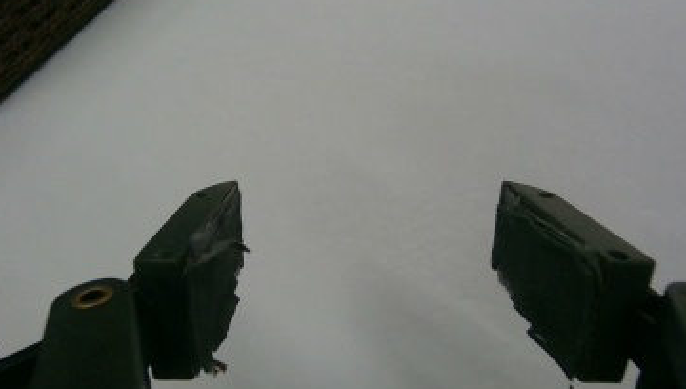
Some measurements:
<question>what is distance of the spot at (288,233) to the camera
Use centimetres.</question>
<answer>19.2</answer>
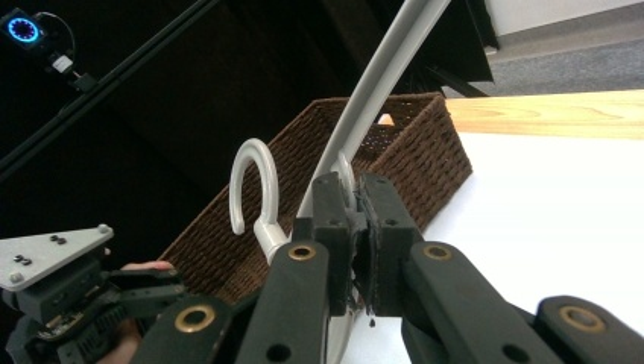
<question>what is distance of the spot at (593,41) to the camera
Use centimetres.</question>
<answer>145.9</answer>
